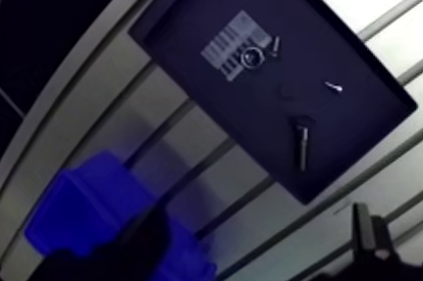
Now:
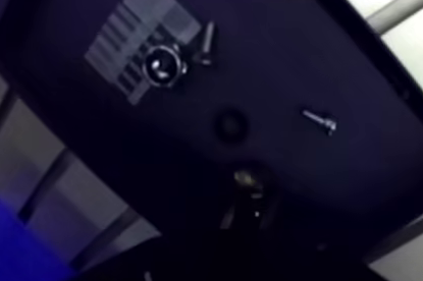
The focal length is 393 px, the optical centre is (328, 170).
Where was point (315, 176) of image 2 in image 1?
[332, 119]
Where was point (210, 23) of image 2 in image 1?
[277, 37]
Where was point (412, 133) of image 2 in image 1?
[383, 93]
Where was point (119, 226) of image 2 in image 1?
[204, 165]
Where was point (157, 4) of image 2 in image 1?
[248, 26]
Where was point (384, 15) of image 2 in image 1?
[365, 32]
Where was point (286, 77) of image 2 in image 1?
[316, 65]
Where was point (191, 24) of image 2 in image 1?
[266, 37]
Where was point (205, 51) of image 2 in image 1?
[274, 50]
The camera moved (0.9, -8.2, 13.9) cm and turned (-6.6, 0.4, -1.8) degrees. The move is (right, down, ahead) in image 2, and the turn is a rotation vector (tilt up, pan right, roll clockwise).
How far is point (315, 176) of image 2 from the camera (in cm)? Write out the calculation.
In image 1: (332, 119)
Lens distortion: small
Without the rotation = (332, 119) rotated by (6.6, -0.4, 1.8) degrees = (332, 72)
Shift in y = 72 - 176 = -104 px
Pixels from centre = 72 - 170 = -98 px
Depth = (focal length * move down - pixels from centre * move ahead) / shift = (393 * (-8.2) - (-98) * 13.9) / (-104) = (-3222.6 - (-1362.2)) / (-104) = -1860.4 / (-104) = 17.9 cm
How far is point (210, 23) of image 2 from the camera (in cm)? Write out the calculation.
In image 1: (277, 37)
Lens distortion: too large to triangulate
Estimated depth ≈ 14.4 cm
